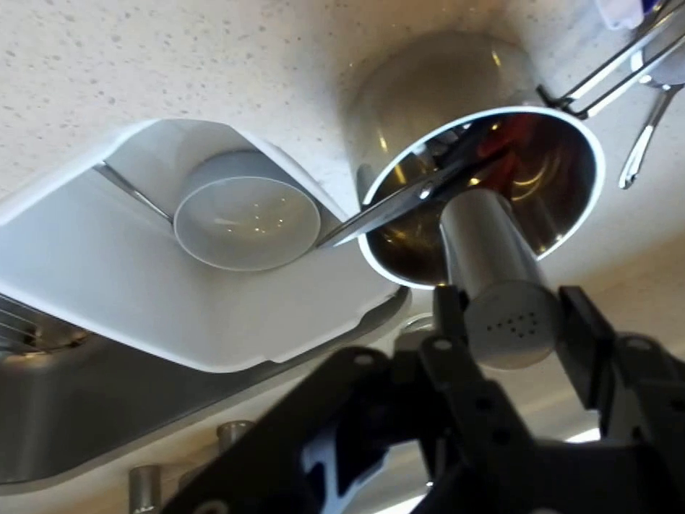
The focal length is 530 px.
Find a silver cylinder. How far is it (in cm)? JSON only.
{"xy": [488, 236], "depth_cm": 17.9}
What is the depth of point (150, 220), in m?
0.697
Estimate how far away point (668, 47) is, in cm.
38.0
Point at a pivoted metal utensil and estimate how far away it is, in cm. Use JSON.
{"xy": [395, 208], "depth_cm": 34.4}
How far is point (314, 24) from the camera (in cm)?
33.6
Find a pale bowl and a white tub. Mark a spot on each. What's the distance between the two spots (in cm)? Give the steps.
Pale bowl: pixel (248, 230), depth ~ 71.8 cm
White tub: pixel (110, 277), depth ~ 61.2 cm
Difference across the image ~ 14.0 cm
Depth difference = 71.8 - 61.2 = 10.6 cm
Total distance = sqrt(difference across the image**2 + depth difference**2) = sqrt(14.0**2 + 10.6**2) = 17.6 cm
